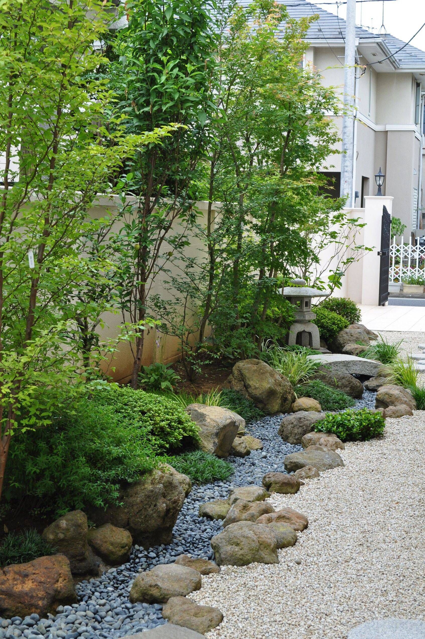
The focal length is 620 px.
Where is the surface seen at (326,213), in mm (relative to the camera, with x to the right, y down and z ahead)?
(1652, -1548, 9047)

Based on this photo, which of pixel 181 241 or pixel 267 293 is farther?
pixel 267 293

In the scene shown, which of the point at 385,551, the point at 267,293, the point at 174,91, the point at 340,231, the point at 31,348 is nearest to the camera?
the point at 31,348

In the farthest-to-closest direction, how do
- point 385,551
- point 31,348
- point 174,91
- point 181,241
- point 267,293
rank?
1. point 267,293
2. point 181,241
3. point 174,91
4. point 385,551
5. point 31,348

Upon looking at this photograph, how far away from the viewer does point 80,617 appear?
2705 millimetres

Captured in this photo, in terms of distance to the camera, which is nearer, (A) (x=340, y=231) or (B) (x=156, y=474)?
(B) (x=156, y=474)

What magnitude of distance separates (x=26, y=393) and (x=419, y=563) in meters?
2.07

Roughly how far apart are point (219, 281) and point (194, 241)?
156cm

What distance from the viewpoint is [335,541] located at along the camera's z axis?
11.0ft

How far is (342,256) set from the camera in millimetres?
11625

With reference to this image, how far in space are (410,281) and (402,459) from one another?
46.7 feet

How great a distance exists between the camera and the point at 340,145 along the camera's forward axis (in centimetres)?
1731

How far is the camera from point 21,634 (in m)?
2.54

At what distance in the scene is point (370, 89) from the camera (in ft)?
70.0

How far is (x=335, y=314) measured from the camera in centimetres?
936

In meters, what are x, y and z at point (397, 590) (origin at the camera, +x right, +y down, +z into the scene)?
(0.84, 1.23, 2.83)

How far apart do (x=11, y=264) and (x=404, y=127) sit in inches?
862

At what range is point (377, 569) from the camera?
3.03m

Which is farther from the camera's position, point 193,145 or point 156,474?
point 193,145

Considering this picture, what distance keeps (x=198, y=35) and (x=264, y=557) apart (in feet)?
13.3

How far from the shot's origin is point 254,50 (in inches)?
269

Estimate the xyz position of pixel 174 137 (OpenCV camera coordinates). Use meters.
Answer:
(-0.32, -1.55, 5.29)

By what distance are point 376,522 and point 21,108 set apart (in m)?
2.89
